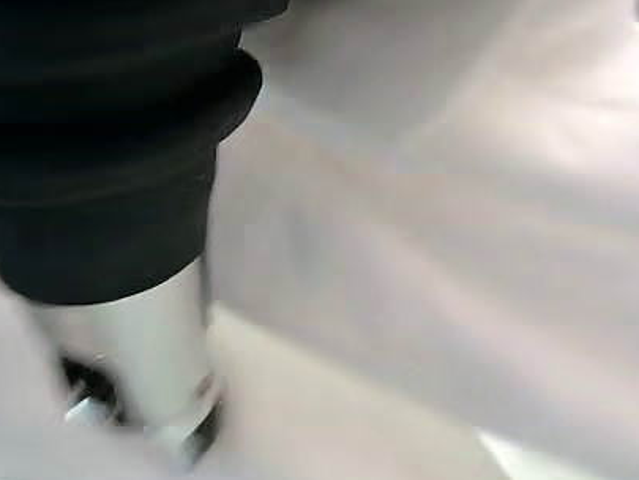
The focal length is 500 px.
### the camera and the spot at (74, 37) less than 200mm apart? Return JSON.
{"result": true}

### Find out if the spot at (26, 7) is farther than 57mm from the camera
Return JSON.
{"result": true}

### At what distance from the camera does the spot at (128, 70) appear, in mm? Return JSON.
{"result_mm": 117}

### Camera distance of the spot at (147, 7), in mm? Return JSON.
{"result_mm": 109}

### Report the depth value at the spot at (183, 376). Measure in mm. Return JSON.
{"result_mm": 255}

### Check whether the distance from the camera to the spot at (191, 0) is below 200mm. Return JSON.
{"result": true}

